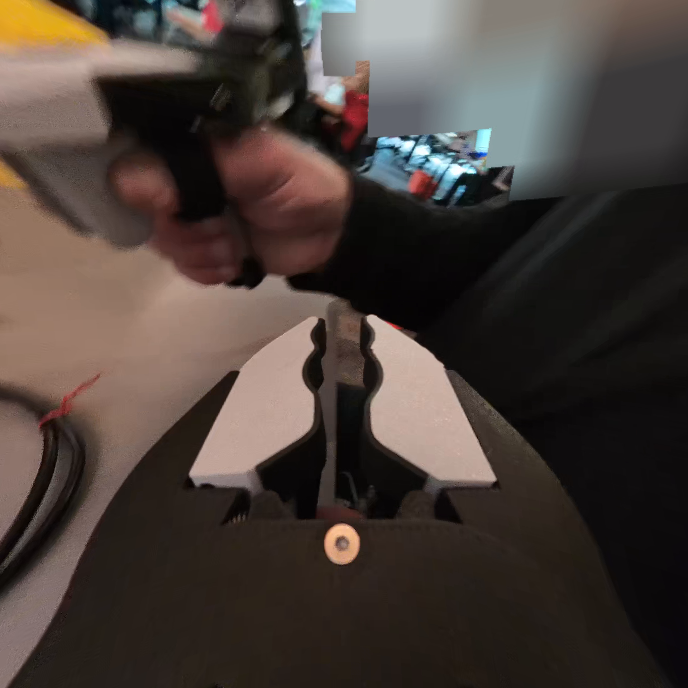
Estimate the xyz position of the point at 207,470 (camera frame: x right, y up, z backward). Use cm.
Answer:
(-3.0, -2.8, -6.4)

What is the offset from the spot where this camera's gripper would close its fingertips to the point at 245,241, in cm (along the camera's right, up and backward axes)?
(-6.3, 5.4, -4.1)

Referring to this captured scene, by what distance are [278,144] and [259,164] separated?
0.058ft

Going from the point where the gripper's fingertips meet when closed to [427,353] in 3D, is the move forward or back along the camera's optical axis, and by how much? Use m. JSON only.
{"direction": "back", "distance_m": 0.042}

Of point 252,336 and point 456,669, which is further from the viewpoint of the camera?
point 252,336

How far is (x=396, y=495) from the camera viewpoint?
0.07 metres

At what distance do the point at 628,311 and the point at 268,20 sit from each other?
0.759ft

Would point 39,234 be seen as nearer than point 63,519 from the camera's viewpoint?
No

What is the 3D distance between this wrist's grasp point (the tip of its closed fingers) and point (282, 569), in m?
0.11

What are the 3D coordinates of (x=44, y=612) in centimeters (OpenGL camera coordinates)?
(-12.8, -11.5, -12.4)

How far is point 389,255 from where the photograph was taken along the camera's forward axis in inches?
9.04

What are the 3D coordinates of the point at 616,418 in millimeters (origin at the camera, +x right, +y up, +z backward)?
(134, -37, -142)

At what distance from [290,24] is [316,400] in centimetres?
18.2

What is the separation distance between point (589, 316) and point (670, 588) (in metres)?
0.12

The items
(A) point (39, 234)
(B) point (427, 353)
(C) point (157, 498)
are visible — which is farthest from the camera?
(A) point (39, 234)

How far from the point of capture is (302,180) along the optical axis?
0.510ft

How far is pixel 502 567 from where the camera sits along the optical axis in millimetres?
46

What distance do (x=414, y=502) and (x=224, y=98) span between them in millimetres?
141

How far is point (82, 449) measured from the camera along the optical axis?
160 millimetres

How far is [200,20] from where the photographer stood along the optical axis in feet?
3.90

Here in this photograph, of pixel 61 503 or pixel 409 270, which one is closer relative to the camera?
pixel 61 503

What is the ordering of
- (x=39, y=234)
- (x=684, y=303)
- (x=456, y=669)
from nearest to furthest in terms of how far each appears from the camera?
(x=456, y=669)
(x=684, y=303)
(x=39, y=234)

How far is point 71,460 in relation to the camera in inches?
6.06

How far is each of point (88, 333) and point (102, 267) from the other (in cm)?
7.8

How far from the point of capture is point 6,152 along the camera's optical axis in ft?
0.31

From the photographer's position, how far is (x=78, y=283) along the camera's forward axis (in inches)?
9.14

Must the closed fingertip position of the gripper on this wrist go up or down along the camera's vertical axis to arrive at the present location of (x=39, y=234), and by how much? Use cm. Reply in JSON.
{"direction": "up", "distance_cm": 8.3}
